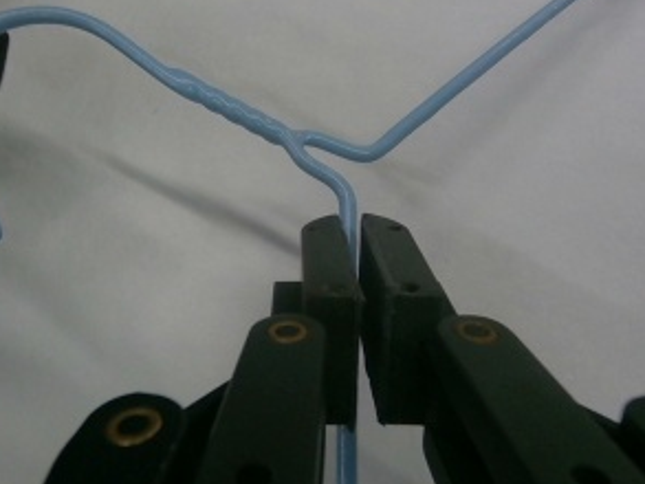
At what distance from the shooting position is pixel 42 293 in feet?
0.506

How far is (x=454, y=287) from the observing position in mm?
140

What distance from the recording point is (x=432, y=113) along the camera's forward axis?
0.536 ft

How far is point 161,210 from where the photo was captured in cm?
16.1

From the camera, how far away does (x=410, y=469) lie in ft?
0.404

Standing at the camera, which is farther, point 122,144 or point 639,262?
point 122,144

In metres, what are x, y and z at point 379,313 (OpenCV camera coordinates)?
(0.009, 0.012, 0.081)

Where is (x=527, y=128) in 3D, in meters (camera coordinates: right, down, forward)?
(0.066, -0.037, 0.157)

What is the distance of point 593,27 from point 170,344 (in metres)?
0.179

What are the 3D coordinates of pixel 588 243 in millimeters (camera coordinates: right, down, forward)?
(77, 0, 140)

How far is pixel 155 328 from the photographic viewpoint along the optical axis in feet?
0.477

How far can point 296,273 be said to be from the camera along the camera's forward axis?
14.7cm

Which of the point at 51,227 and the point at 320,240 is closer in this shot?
the point at 320,240

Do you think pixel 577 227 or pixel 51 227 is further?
pixel 51 227

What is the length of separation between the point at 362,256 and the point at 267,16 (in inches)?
5.34

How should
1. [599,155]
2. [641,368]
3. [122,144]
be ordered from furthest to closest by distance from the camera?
[122,144] → [599,155] → [641,368]

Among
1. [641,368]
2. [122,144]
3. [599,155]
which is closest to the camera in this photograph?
[641,368]

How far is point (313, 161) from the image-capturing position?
0.149 metres

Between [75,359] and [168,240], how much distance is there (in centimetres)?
4.6

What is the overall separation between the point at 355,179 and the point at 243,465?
11.9 centimetres

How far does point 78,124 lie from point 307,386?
0.165 metres

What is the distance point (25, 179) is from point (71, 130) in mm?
25

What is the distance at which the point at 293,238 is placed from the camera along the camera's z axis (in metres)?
0.152
